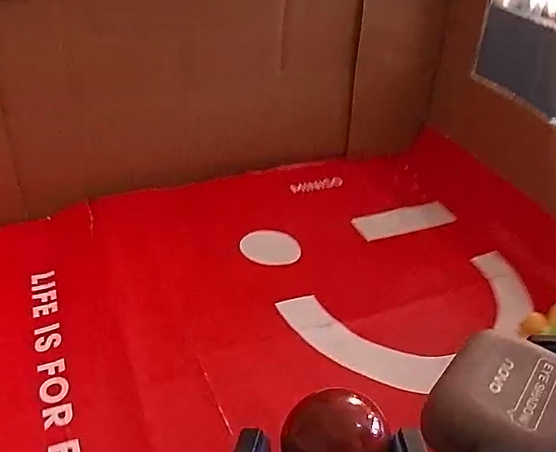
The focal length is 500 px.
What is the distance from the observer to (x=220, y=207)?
0.949ft

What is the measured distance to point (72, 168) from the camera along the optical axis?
0.893 ft

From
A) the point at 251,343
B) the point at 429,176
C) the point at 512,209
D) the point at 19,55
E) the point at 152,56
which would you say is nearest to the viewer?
the point at 251,343

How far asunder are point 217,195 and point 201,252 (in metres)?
0.056

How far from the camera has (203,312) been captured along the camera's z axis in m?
0.217

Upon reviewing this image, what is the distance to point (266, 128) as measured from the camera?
0.309 meters

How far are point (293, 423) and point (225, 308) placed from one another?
0.381ft

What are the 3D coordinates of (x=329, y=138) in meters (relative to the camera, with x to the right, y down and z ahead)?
(0.033, -0.058, 0.330)

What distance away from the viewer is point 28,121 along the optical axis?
24.7cm

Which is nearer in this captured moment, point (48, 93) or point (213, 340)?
point (213, 340)

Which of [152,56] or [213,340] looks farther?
[152,56]

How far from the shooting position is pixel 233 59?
10.89 inches

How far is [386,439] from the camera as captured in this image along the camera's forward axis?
0.105 meters

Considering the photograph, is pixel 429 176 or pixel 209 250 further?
pixel 429 176

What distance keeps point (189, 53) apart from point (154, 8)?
3.4 centimetres

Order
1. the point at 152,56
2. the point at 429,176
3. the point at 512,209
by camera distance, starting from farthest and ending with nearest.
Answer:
1. the point at 429,176
2. the point at 512,209
3. the point at 152,56

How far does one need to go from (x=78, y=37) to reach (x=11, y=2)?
1.66 inches

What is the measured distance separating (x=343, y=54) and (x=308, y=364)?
195 mm

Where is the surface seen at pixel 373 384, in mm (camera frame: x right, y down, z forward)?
(37, 62, 187)

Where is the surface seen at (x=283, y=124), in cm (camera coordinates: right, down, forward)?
(0.3, -6.4, 31.2)

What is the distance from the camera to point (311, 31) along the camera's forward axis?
283 millimetres

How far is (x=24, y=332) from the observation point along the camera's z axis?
7.99 inches

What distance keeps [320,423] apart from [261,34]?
9.06 inches
